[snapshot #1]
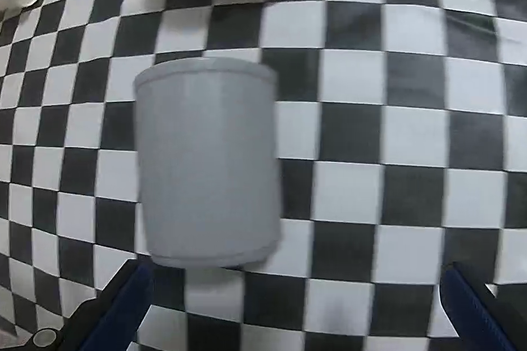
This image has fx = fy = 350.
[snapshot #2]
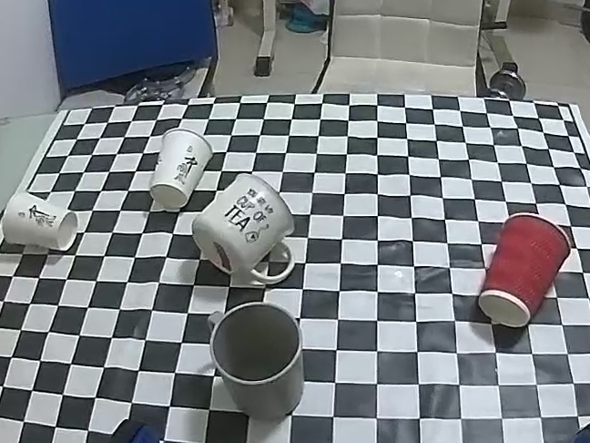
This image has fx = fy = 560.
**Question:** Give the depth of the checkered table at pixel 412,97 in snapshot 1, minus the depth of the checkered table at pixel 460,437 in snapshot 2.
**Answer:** -0.337 metres

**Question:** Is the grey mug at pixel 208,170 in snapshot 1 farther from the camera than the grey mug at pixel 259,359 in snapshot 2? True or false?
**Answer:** false

